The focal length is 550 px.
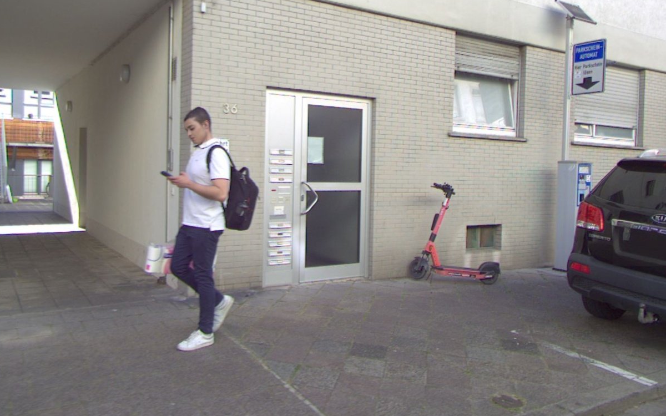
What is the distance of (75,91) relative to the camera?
1085cm

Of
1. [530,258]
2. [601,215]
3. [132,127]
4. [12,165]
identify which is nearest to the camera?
[601,215]

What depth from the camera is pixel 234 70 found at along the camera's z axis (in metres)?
5.69

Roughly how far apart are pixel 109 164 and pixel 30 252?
168 centimetres

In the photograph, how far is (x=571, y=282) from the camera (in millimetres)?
5261

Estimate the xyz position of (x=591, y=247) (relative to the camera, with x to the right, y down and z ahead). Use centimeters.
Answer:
(227, 32, 504)

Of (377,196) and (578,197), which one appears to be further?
(377,196)

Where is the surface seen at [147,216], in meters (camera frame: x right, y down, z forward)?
(-2.28, 0.10, 6.54)

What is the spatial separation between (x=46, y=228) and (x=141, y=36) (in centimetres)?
499

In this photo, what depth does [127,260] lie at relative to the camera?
726cm

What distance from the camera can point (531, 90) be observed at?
8559 millimetres

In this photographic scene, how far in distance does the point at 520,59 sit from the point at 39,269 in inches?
286

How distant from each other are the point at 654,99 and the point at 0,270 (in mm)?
11160

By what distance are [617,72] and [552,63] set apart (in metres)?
2.08

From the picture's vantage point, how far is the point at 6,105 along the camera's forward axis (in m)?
23.1

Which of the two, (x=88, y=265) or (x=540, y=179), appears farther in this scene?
(x=540, y=179)

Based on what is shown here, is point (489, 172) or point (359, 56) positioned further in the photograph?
point (489, 172)

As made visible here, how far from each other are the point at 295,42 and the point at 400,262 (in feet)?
9.88

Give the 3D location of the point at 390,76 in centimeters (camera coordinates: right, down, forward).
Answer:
(73, -162, 697)

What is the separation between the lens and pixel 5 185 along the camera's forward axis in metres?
17.1

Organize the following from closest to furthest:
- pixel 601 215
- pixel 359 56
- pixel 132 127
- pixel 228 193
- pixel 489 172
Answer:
pixel 228 193 → pixel 601 215 → pixel 359 56 → pixel 132 127 → pixel 489 172

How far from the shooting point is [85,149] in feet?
32.5

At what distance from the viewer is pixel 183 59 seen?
17.8 feet
